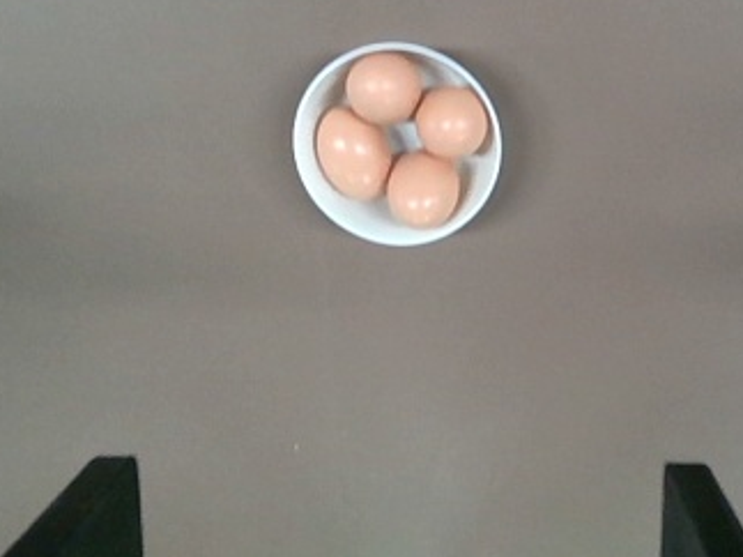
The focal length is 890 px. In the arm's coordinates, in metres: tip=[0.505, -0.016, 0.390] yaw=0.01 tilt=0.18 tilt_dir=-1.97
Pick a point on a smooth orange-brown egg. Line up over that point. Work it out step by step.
Smooth orange-brown egg: pixel (383, 84)
Going straight down, the gripper lands at: (486, 91)
Offset right in the picture: about -0.057 m
Offset up in the picture: about 0.008 m
Picture right, in the arm's axes = (cos(yaw), sin(yaw)) = (cos(0.01), sin(0.01)) = (1.000, 0.010)
Picture up, in the arm's axes = (-sin(yaw), cos(yaw)) = (-0.010, 1.000)
Move = offset right * picture right + offset up * picture up = -0.057 * (1.000, 0.010) + 0.008 * (-0.010, 1.000) = (-0.057, 0.007) m
New position = tip + move = (0.505, -0.016) + (-0.057, 0.007) = (0.448, -0.009) m
Distance to move = sqrt((-0.057)^2 + 0.007^2) = 0.057 m
Lined up already (within 0.02 m)? 0.057 >= 0.02, so no
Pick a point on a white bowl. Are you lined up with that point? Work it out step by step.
White bowl: pixel (366, 222)
Going straight down, the gripper lands at: (486, 91)
Offset right in the picture: about -0.072 m
Offset up in the picture: about -0.078 m
Picture right, in the arm's axes = (cos(yaw), sin(yaw)) = (cos(0.01), sin(0.01)) = (1.000, 0.010)
Picture up, in the arm's axes = (-sin(yaw), cos(yaw)) = (-0.010, 1.000)
Move = offset right * picture right + offset up * picture up = -0.072 * (1.000, 0.010) + (-0.078) * (-0.010, 1.000) = (-0.071, -0.079) m
New position = tip + move = (0.505, -0.016) + (-0.071, -0.079) = (0.434, -0.095) m
Distance to move = sqrt((-0.071)^2 + (-0.079)^2) = 0.106 m
Lined up (within 0.02 m)? 0.106 >= 0.02, so no
